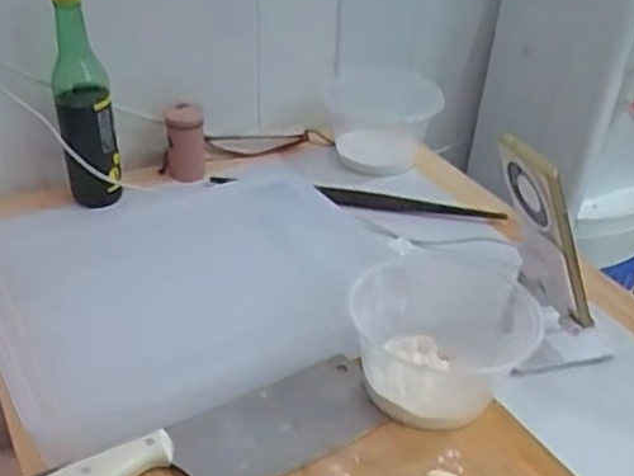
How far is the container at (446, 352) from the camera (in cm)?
57.0
